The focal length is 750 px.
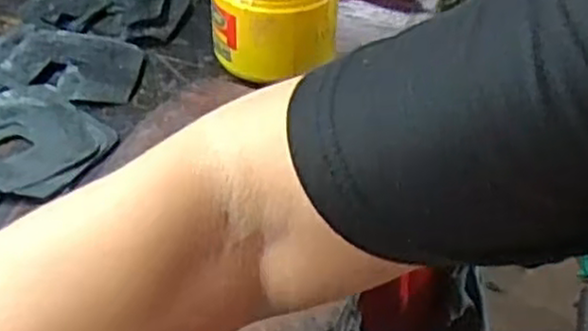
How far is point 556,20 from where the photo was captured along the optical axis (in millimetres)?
211

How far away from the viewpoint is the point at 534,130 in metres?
0.217

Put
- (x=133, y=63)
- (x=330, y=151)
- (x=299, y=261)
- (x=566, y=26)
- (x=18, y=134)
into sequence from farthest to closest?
(x=133, y=63) → (x=18, y=134) → (x=299, y=261) → (x=330, y=151) → (x=566, y=26)

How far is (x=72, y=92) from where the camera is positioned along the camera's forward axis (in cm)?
55.1

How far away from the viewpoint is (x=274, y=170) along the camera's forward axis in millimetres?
260

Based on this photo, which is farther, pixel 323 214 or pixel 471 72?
pixel 323 214

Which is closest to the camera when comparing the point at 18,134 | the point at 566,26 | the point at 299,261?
the point at 566,26

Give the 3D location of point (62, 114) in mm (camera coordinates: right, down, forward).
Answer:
(-161, -35, 536)

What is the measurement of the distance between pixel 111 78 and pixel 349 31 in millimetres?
206

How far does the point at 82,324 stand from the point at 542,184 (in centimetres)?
15.4

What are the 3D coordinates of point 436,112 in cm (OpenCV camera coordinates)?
(4.5, -1.7, 23.2)

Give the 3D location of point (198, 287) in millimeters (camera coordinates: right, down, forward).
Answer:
(-34, 44, 271)

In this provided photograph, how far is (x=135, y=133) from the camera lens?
506 mm

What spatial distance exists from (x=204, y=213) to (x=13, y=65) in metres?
0.363

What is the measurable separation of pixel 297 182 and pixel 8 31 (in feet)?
1.435

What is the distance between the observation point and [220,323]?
0.282 m

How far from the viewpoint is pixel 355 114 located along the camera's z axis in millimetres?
247

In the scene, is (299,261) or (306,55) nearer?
(299,261)

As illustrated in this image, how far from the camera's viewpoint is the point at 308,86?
0.270 metres

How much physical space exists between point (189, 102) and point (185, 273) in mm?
273

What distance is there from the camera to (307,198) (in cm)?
25.6

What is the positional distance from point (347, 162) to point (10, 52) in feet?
1.396

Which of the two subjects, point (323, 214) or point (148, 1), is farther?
point (148, 1)
